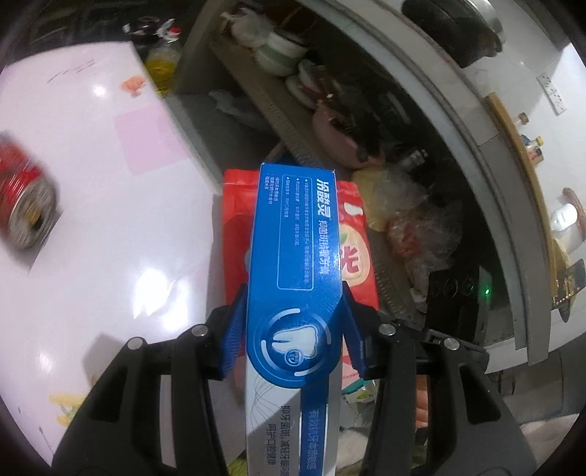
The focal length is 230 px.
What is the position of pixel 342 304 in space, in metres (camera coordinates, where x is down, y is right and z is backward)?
(0.035, 0.024, -0.107)

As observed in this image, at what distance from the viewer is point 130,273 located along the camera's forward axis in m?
0.138

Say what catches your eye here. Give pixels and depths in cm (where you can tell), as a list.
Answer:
- long blue toothpaste box (296, 234): 12.0 cm
- red tin can (25, 205)

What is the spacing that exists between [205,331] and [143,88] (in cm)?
31.5

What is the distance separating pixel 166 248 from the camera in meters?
0.165

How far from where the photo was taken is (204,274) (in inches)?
7.02

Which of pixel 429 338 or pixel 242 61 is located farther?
pixel 242 61

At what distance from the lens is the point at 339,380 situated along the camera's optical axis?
94 mm

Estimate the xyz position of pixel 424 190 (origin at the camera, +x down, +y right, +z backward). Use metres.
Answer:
(-0.116, 0.348, -0.526)

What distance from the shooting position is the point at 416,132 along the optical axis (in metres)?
0.701

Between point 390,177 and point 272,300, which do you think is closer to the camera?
point 272,300

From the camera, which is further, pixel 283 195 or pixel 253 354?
pixel 283 195

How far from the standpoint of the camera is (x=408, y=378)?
0.052m

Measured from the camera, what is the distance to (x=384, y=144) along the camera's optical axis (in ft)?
2.449

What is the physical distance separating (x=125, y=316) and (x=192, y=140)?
2.823 feet

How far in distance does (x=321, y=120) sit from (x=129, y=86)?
0.498m

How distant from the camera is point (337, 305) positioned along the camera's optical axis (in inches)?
4.24

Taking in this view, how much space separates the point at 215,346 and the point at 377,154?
684mm
